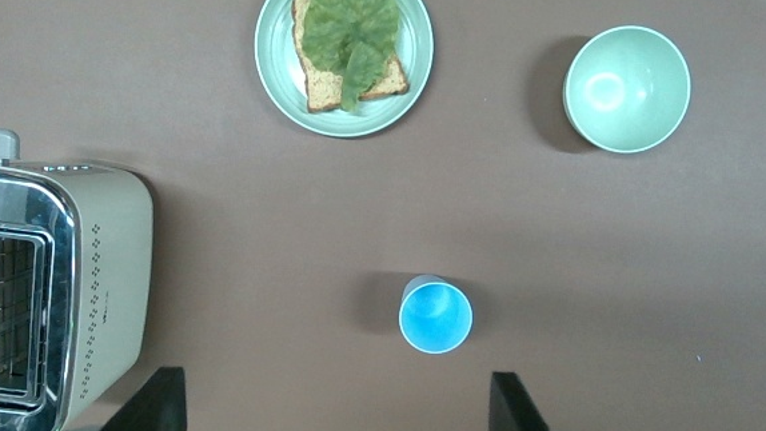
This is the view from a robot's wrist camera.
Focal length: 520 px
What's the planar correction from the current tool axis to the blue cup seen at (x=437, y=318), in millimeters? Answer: 85 to the right, 106 down
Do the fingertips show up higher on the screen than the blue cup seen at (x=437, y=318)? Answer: no
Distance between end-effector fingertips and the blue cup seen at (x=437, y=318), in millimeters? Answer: 445
